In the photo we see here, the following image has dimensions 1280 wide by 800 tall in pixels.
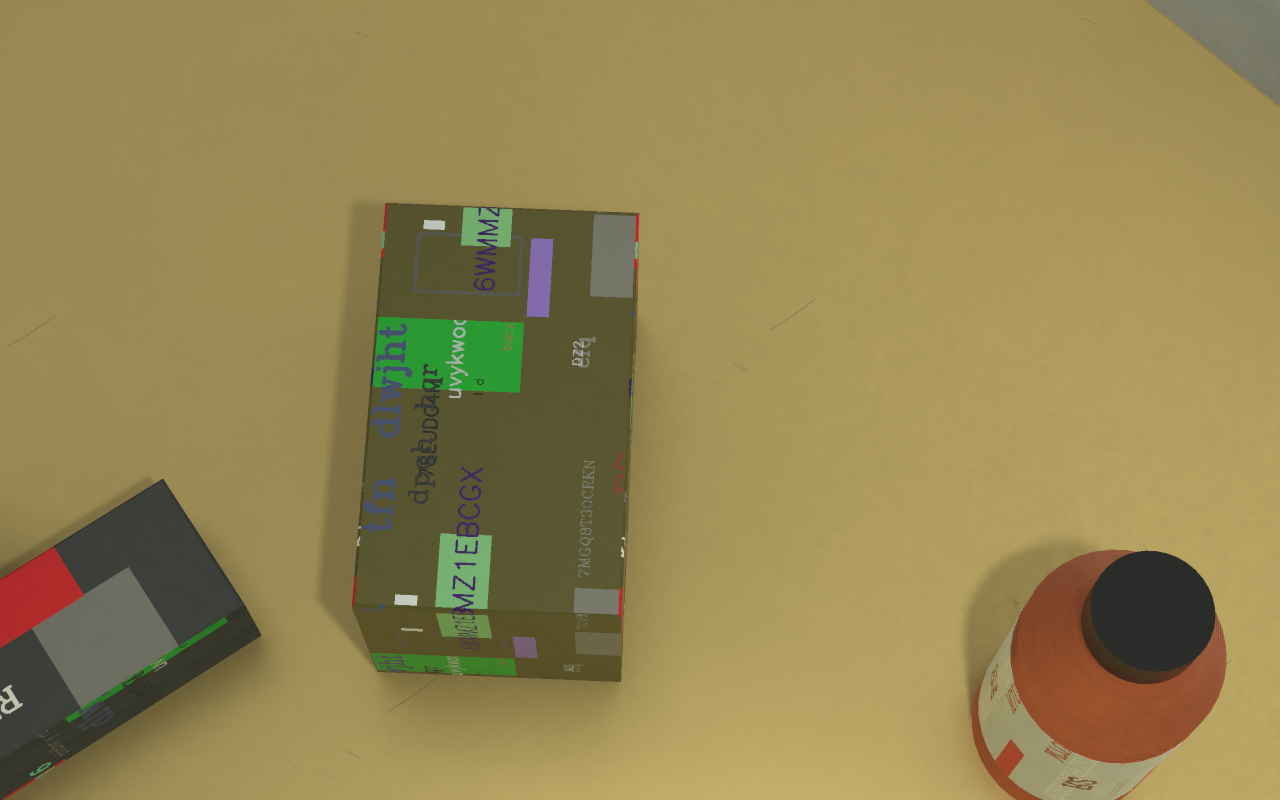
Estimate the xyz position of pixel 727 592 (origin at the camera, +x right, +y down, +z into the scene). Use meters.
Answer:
(0.026, 0.056, 0.720)

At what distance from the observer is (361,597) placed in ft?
2.110

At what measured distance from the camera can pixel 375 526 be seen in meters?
0.650

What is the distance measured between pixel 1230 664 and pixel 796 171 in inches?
7.86

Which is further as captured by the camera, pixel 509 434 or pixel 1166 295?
pixel 1166 295

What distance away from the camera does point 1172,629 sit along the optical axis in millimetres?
588

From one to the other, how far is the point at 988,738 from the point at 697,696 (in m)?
0.085

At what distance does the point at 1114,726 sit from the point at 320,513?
0.812 feet

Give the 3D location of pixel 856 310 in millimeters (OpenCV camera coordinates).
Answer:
(66, -27, 751)

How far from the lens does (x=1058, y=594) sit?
2.032ft

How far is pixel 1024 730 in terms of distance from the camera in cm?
64.4

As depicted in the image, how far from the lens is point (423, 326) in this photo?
669 mm

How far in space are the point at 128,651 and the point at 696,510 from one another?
0.170 meters

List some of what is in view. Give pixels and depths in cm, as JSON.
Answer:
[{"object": "box", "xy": [499, 443], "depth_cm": 65.8}]

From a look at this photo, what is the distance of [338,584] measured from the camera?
0.720m

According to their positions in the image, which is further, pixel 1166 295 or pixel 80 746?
pixel 1166 295

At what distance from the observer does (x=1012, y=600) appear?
2.362 ft

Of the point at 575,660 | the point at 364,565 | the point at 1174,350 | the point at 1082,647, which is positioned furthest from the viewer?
the point at 1174,350
